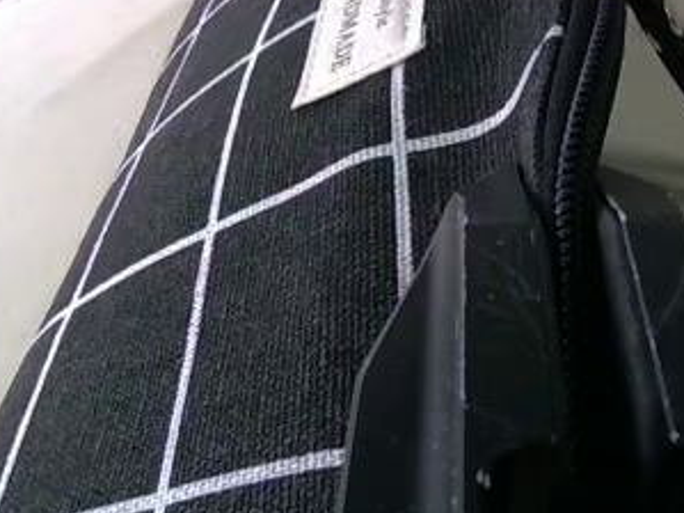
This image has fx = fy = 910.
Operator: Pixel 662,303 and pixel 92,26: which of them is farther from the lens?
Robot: pixel 92,26
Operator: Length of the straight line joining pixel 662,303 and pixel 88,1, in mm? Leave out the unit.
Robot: 239
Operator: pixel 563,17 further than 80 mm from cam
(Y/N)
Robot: Y
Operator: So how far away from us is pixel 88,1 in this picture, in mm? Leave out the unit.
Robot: 270
